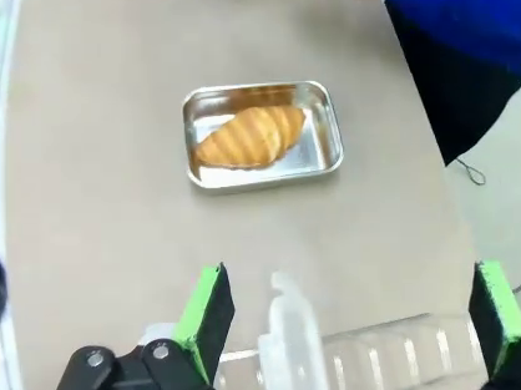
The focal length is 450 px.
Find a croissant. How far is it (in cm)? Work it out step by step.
Location: (258, 136)
Opposite edges: (202, 140), (299, 135)
Size in the image = sqrt((299 - 202)**2 + (140 - 135)**2) = 97 px
Actual size ~ 12.2 cm
Depth = focal length * actual size / size in the image = 450 * 12.2 / 97 = 56.6 cm
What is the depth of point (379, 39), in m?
0.69
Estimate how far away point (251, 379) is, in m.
0.45
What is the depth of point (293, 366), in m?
0.47
